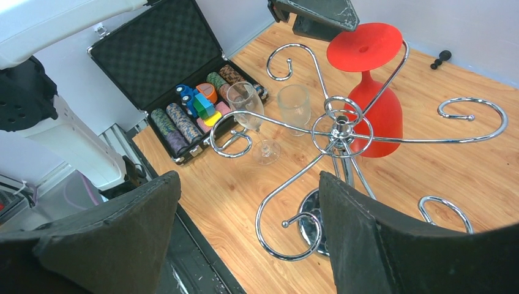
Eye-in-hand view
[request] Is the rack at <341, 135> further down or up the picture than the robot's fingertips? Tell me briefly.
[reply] The rack at <341, 135> is further up in the picture.
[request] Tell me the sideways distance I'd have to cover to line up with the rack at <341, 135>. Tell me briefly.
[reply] 0.084 m right, approximately.
